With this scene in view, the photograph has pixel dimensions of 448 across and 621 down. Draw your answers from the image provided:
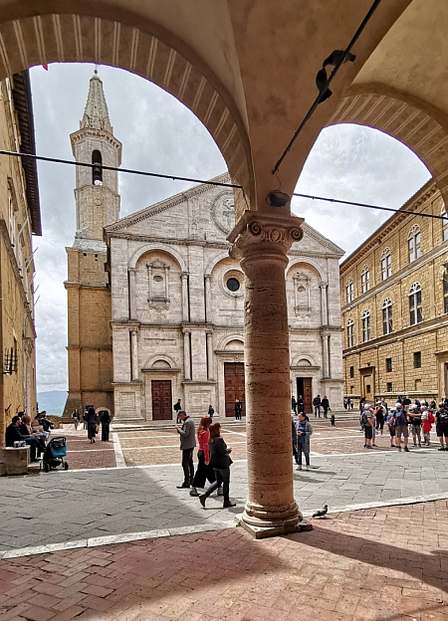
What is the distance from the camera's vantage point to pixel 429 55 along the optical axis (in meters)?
5.93

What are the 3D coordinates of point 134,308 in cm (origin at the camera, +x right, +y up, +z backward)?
(-572, 5, -2657)

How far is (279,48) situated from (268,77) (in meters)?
0.30

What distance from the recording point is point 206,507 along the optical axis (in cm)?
620

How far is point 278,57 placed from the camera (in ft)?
15.9

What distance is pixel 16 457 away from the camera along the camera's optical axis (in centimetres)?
979

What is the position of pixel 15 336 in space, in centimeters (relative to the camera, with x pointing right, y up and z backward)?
(-731, -100, -1465)

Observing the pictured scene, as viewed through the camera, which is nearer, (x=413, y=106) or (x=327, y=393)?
(x=413, y=106)

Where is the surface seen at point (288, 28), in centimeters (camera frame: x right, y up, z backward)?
(73, 312, -467)

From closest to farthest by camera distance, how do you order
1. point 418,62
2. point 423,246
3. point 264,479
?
point 264,479 → point 418,62 → point 423,246

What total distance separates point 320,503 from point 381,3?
264 inches

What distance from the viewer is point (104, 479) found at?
8.81 meters

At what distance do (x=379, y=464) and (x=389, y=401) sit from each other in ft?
63.6

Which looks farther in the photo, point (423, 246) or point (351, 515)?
point (423, 246)

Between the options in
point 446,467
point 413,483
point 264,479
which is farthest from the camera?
point 446,467

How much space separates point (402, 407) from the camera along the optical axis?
41.7ft

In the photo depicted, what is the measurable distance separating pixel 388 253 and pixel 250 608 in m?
29.6

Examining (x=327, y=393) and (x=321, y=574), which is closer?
(x=321, y=574)

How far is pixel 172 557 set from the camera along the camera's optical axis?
4139 millimetres

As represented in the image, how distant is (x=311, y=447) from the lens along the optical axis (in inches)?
532

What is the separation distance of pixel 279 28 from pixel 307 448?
8415mm

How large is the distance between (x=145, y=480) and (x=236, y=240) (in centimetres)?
574

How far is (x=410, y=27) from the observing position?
550 cm
